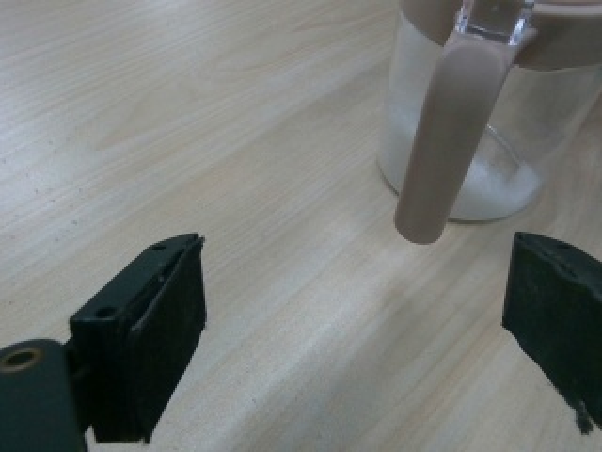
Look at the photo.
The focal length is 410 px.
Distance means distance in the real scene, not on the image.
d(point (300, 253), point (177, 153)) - 4 inches
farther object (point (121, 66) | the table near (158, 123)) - point (121, 66)
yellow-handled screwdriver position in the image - no yellow-handled screwdriver visible
